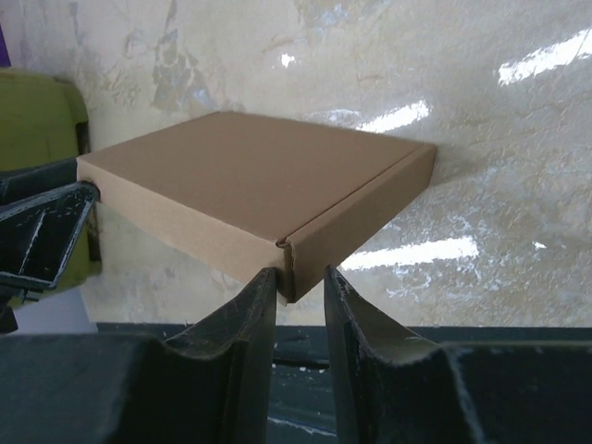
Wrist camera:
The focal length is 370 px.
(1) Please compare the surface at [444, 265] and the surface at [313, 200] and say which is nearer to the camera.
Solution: surface at [313, 200]
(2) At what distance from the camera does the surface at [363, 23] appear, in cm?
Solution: 23.6
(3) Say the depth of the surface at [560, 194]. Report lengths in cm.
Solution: 18.9
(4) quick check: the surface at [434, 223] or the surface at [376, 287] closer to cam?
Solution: surface at [434, 223]
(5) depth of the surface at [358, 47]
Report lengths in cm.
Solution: 24.2
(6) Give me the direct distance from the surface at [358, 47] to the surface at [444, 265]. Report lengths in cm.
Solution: 15.5
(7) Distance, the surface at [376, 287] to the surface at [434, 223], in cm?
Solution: 6.9
